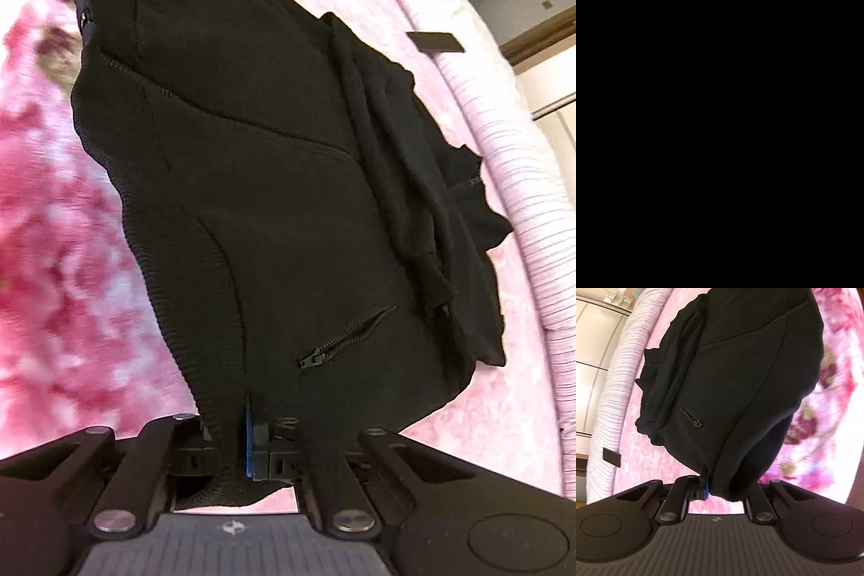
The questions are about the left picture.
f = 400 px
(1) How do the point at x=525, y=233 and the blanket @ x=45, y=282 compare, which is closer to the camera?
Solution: Looks like the blanket @ x=45, y=282.
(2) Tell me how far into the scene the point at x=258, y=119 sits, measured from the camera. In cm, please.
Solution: Depth: 27.5 cm.
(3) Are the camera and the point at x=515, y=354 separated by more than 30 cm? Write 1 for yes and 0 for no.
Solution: 1
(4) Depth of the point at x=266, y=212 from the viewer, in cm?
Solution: The depth is 25.5 cm.
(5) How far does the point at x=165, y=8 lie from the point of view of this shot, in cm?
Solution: 24.6 cm or so.
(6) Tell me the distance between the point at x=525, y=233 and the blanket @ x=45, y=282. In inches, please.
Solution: approx 34.7 in
